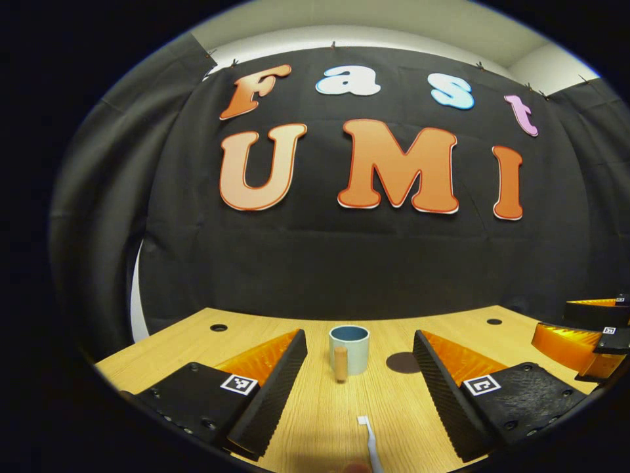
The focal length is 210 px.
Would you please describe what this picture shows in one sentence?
A fisheye view shows black and orange gripper jaws over a light wooden table with a pale blue cup and a toothbrush, in front of a black curtain with colourful letters reading "Fast UMI".
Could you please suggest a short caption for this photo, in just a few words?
Gripper facing a cup and toothbrush
how far the cup at pixel (x=349, y=348) from the spot at pixel (x=375, y=92)
Tell me briefly.
About 84 centimeters.
From the camera, how far is the cup at pixel (x=349, y=348)? Tell me briefly.
33 centimeters from the camera.
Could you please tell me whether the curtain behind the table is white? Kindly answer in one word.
No
Give me the depth of the spot at pixel (x=506, y=200). Answer in a sentence.
The spot at pixel (x=506, y=200) sits about 48 centimeters away.
In this picture, how far from the camera is the spot at pixel (x=199, y=299)? Answer in a sentence.
I'd estimate 70 centimeters.
